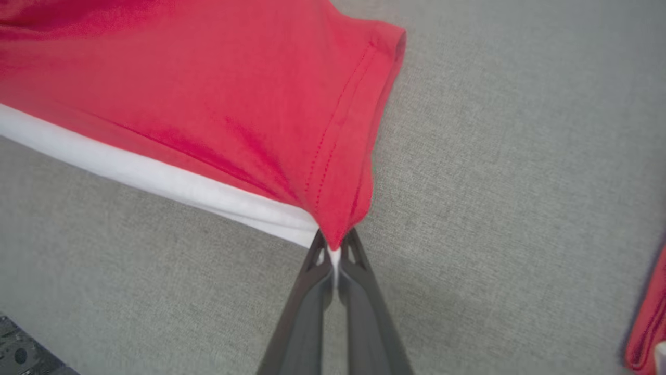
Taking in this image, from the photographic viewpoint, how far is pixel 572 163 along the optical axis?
138mm

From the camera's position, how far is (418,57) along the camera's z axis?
0.502 ft

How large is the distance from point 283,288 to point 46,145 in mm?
166

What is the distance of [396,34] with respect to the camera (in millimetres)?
141

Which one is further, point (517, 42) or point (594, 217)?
point (517, 42)

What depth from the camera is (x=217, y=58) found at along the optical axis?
14.8cm

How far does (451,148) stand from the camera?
0.459 ft

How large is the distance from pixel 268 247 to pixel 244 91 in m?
0.09

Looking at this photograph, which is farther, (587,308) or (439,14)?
(439,14)

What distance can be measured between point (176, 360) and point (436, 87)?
209mm

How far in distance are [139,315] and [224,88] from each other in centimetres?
13.5

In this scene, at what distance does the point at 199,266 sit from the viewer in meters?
0.14

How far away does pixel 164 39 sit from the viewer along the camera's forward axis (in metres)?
0.15

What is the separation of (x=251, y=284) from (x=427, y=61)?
0.16 meters

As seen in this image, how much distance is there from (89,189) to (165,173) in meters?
0.06

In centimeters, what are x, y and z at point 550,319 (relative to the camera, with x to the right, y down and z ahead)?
(10.8, 6.6, 12.3)

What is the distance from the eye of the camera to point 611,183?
13.5cm

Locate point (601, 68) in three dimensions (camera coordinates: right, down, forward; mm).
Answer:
(170, -74, 153)

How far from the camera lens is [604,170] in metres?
0.14

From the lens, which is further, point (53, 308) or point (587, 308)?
point (53, 308)

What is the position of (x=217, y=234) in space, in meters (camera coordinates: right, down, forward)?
(-0.062, 0.026, 0.138)
